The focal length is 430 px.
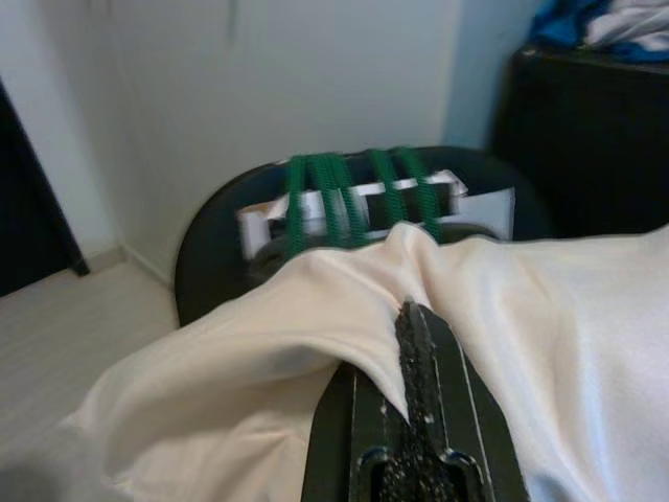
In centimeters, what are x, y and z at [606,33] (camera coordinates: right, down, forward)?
(31.4, -25.8, 49.1)

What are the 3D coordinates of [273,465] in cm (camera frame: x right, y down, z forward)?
(-1.5, 5.0, 9.8)

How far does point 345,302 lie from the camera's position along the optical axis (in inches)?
4.12

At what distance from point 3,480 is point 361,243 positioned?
0.996 meters

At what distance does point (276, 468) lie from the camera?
97 millimetres

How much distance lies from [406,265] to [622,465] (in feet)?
0.214

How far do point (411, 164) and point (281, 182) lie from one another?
129 mm

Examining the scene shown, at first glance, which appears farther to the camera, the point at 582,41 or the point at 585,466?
the point at 582,41

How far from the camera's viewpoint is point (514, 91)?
51.4cm

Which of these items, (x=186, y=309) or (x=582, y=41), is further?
(x=582, y=41)

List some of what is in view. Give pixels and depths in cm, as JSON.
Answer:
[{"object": "cover", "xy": [397, 303], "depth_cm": 10.7}]

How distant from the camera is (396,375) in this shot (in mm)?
77

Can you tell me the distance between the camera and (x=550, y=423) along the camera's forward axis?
85 millimetres

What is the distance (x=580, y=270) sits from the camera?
4.99 inches

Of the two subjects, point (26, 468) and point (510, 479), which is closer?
point (510, 479)

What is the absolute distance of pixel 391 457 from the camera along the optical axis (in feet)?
0.219

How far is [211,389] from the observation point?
0.354 feet
